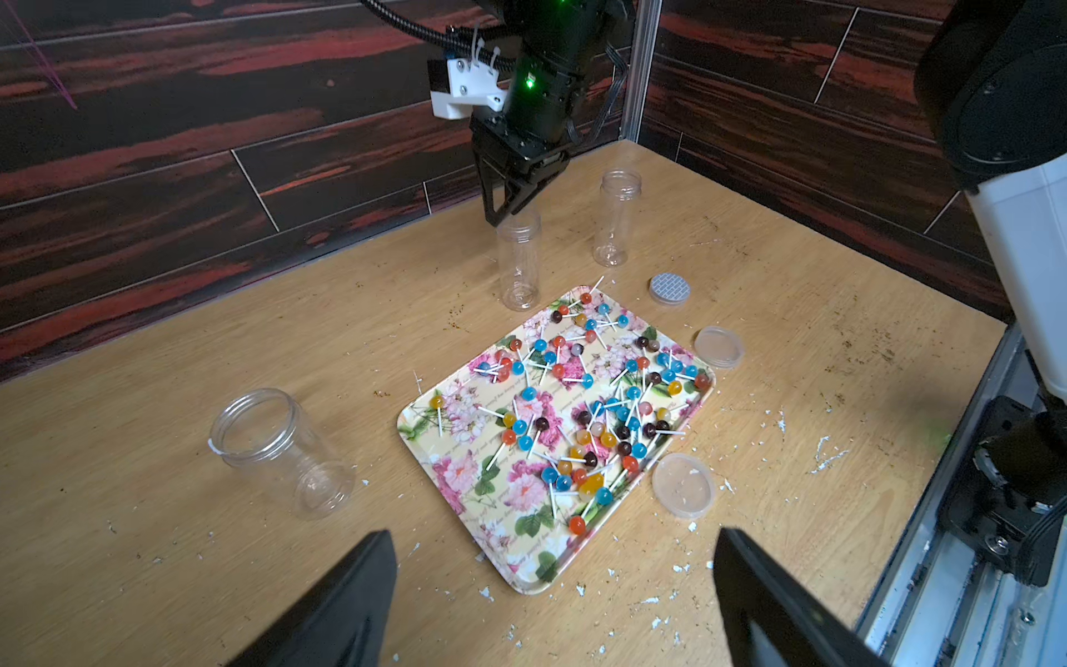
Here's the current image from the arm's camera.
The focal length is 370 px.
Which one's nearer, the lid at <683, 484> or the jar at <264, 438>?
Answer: The jar
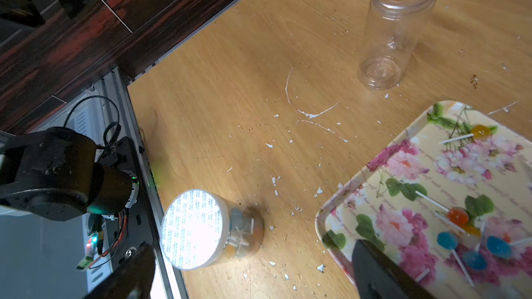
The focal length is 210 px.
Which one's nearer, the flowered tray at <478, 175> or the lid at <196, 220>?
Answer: The lid
